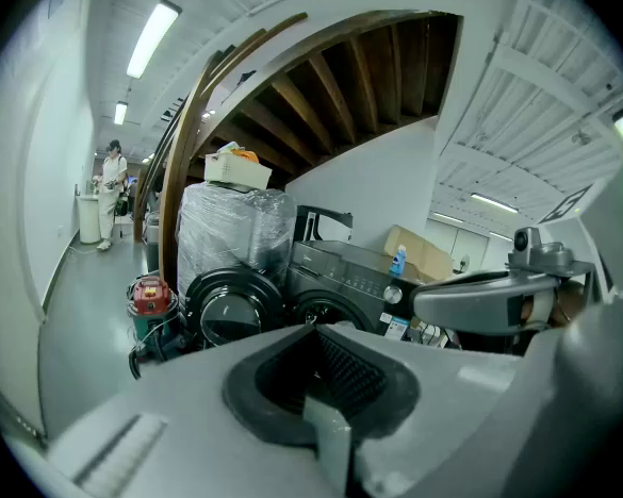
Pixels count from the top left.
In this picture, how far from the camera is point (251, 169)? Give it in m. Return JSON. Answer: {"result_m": 0.79}
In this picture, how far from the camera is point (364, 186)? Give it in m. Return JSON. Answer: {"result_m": 1.62}
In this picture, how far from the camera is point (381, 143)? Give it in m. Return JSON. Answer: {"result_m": 1.45}
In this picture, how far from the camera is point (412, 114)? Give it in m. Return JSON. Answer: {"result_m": 1.22}
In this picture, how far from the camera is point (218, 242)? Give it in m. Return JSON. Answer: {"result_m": 0.72}
